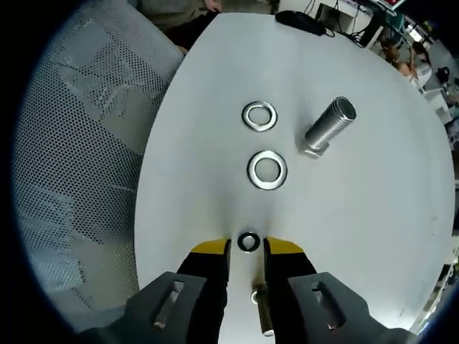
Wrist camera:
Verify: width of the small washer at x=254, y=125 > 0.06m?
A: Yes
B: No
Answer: B
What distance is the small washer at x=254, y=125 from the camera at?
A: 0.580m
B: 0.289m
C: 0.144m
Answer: C
